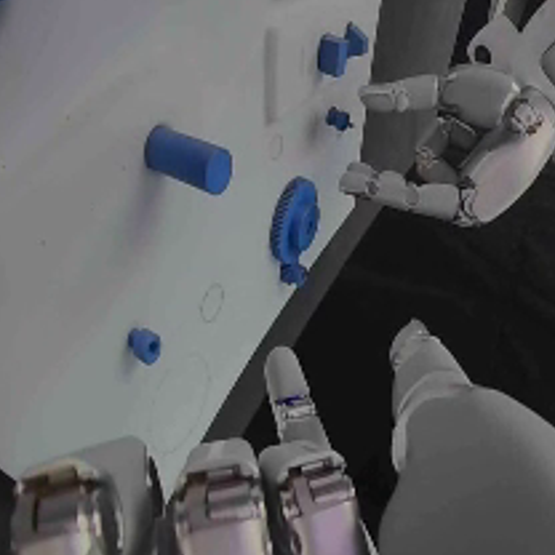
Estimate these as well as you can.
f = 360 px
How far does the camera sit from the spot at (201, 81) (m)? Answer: 0.179 m
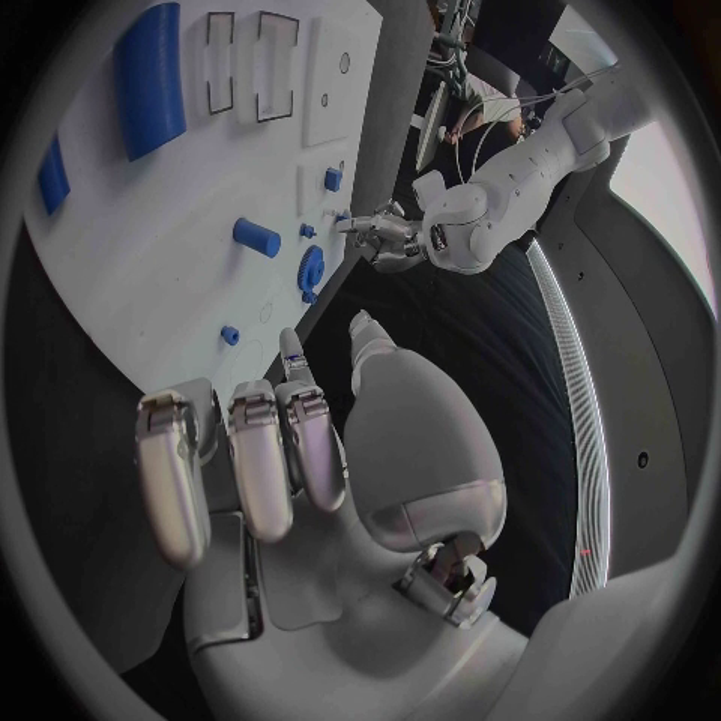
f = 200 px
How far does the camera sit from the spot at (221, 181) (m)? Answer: 0.101 m
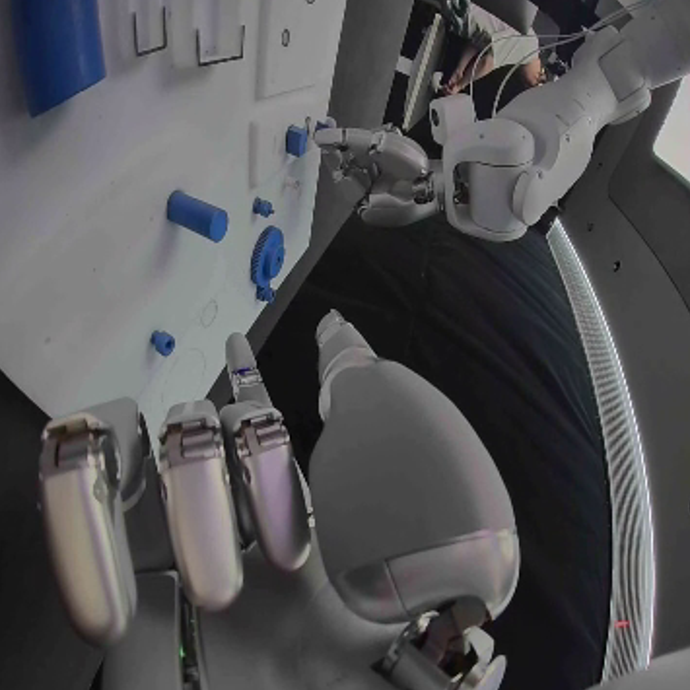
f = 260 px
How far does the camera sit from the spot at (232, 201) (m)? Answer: 0.198 m
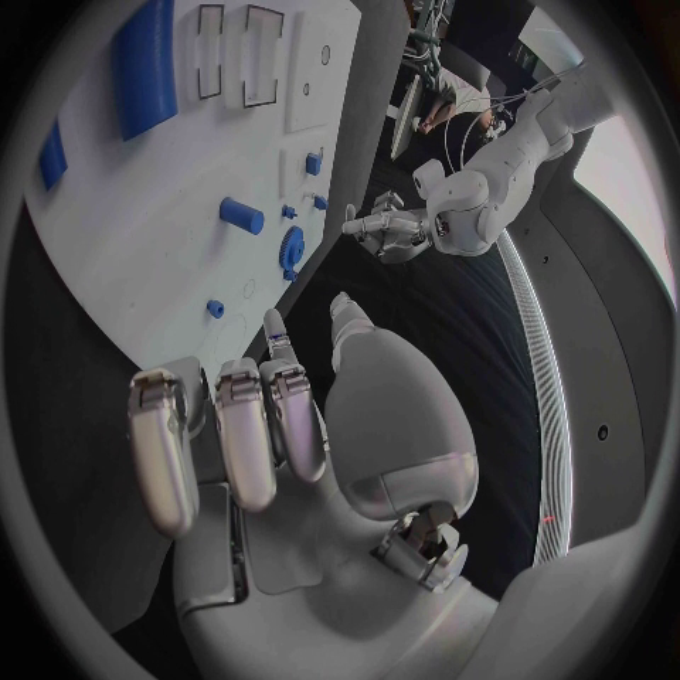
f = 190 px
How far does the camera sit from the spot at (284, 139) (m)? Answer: 0.164 m
